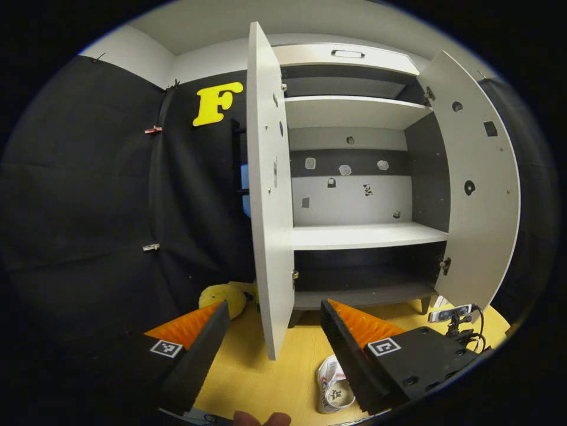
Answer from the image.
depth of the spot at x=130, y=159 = 69 cm.
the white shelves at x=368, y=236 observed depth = 49 cm.
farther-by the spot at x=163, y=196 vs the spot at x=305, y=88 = 22 cm.
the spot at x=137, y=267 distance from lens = 69 cm.
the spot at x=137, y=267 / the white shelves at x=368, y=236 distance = 101 cm.
